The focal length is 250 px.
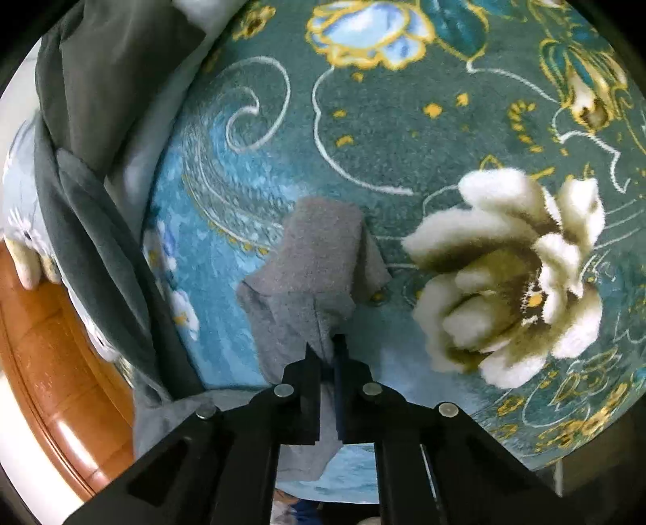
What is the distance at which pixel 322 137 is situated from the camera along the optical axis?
14.5cm

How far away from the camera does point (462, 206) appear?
125mm

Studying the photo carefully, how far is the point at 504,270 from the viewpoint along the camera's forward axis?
12.0cm

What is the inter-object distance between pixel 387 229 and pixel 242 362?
8.72 inches

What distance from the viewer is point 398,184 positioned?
0.14 metres

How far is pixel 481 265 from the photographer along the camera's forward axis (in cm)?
12.7

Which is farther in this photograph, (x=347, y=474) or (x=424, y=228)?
(x=347, y=474)

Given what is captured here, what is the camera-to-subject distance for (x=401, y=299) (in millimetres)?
162

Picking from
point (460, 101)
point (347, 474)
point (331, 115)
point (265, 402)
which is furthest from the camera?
point (347, 474)

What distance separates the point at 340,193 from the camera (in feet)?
0.51

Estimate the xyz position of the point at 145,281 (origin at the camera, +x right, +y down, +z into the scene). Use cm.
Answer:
(-22.6, 0.6, 25.8)

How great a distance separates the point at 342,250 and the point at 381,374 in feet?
0.37

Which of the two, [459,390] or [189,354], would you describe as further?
[189,354]

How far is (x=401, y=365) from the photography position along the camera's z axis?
7.08 inches

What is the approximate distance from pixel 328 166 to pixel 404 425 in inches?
5.82

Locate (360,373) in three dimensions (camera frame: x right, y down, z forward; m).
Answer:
(0.015, 0.039, 0.095)

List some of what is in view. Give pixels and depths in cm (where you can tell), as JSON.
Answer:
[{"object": "dark green garment", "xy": [96, 161]}, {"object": "blanket", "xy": [424, 133], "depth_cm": 12.0}, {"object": "grey garment", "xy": [169, 416]}, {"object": "grey sleeve", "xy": [311, 275]}]
